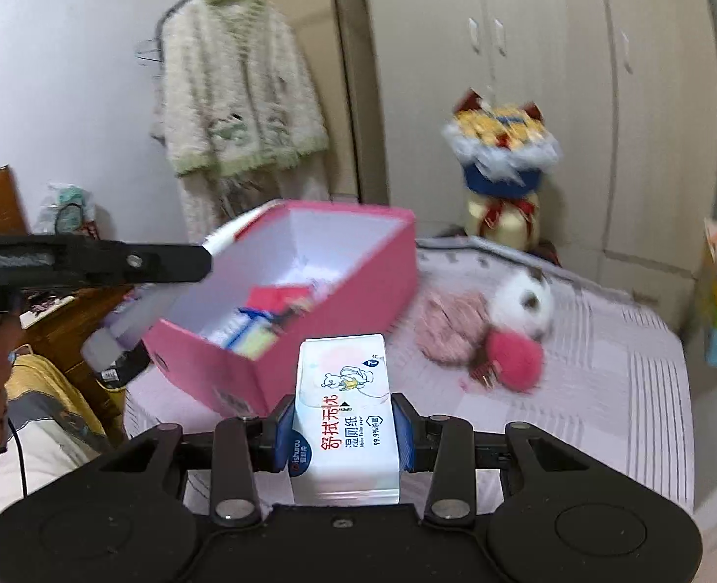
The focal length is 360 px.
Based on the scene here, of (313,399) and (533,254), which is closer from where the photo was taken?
(313,399)

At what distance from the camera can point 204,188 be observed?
41.72 inches

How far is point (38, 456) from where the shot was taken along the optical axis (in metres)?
0.49

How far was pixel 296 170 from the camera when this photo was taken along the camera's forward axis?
131.2 centimetres

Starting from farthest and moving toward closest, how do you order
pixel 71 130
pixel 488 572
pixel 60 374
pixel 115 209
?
pixel 115 209
pixel 71 130
pixel 60 374
pixel 488 572

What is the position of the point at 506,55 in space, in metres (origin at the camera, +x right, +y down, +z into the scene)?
(0.405, -0.650, 0.788)

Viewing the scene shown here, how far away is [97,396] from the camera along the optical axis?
3.460ft

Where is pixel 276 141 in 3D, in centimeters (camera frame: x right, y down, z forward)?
(-26.7, -50.9, 114.1)

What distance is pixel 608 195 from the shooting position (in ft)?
2.71

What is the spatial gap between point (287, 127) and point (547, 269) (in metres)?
0.98

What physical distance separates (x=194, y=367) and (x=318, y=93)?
4.021 ft

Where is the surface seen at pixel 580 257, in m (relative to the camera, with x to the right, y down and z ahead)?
(0.662, -0.114, 0.951)

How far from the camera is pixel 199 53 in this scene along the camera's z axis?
851 mm

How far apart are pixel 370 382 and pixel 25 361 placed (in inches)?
49.12

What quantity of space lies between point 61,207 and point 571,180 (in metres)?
1.71

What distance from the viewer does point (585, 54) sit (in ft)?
2.20

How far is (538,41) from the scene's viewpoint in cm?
72.0

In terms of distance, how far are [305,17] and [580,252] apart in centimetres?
122.9

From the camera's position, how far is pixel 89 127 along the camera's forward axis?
107.9 cm

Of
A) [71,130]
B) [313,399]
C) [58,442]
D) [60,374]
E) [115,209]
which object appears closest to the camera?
[313,399]

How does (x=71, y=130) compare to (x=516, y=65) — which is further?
(x=71, y=130)

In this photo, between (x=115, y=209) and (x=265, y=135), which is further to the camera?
(x=115, y=209)

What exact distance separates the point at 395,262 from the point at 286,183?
1.06 meters
